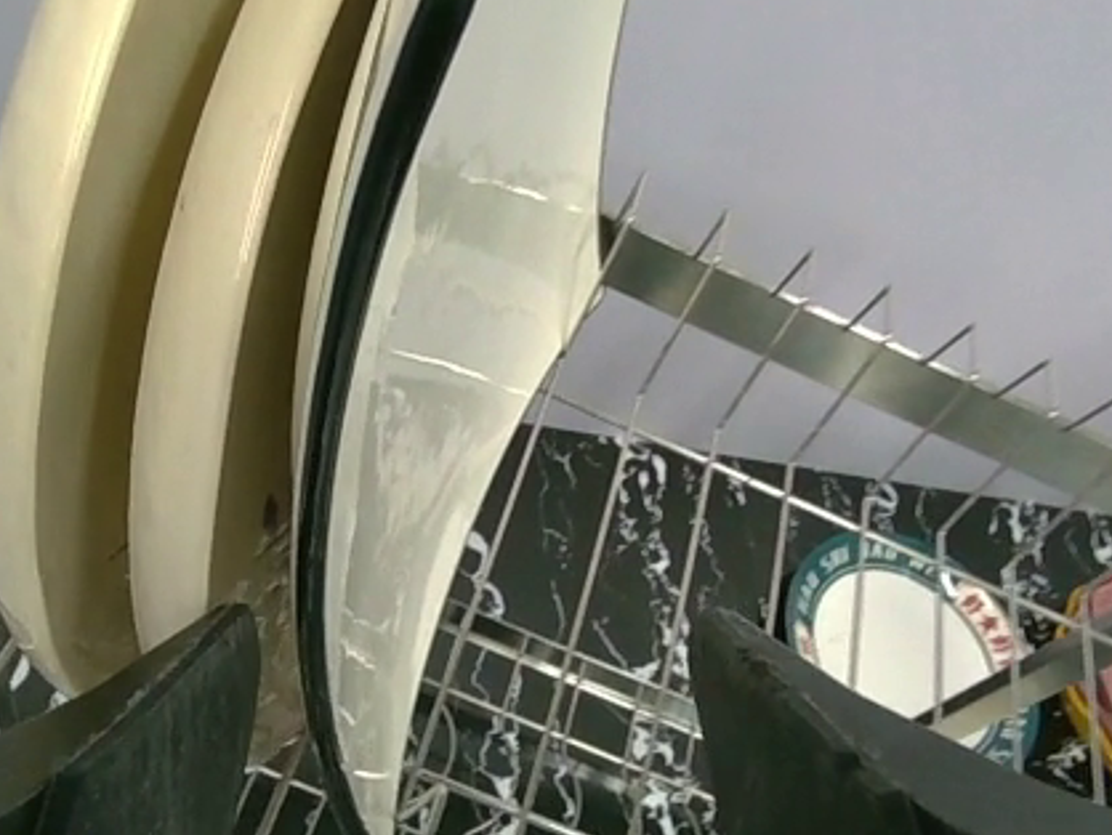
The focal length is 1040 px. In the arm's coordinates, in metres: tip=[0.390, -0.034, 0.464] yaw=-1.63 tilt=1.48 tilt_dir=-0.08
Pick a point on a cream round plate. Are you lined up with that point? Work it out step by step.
Cream round plate: at (211, 437)
Where the gripper would land if lowered vertically: (371, 807)
Error right in the picture ≈ -0.042 m
Error up in the picture ≈ 0.015 m
Picture right, in the arm's axes = (cos(yaw), sin(yaw)) = (cos(-1.63), sin(-1.63)) = (-0.059, -0.998)
Picture up, in the arm's axes = (-sin(yaw), cos(yaw)) = (0.998, -0.059)
Move = error right × picture right + error up × picture up = -0.042 × (-0.059, -0.998) + 0.015 × (0.998, -0.059) = (0.017, 0.041) m
Target = tip + move = (0.390, -0.034) + (0.017, 0.041) = (0.407, 0.007) m
Length of the move = √(0.017² + 0.041²) = 0.044 m
Lined up (within 0.02 m)? 0.044 ≥ 0.02, so no
